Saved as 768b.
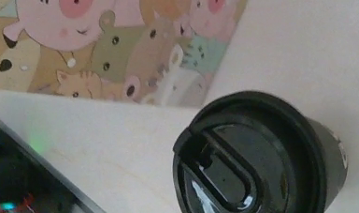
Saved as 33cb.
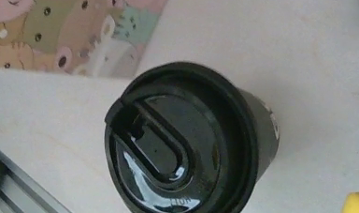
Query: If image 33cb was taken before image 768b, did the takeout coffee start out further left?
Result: yes
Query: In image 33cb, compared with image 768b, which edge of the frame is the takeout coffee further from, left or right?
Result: right
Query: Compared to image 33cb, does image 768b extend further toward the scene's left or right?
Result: left
